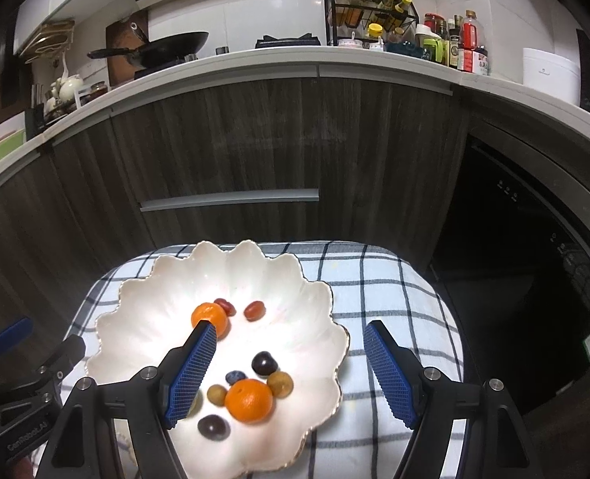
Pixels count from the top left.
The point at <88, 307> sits 29.9 cm from the camera.
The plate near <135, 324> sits 25.5 cm from the camera.
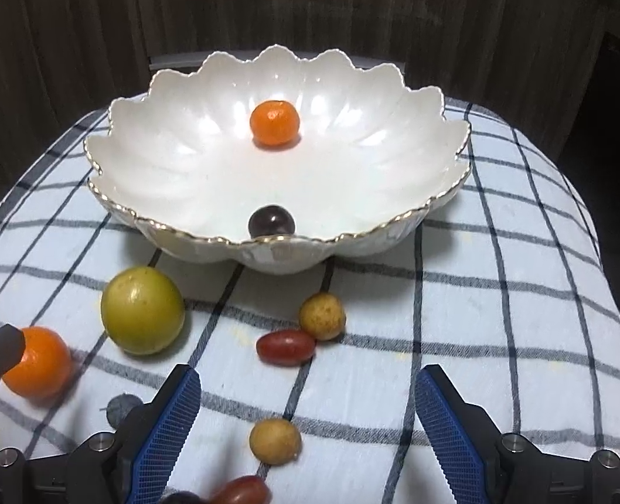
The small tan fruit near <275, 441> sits 14.1 cm from the camera.
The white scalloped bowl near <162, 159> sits 28.8 cm from the camera.
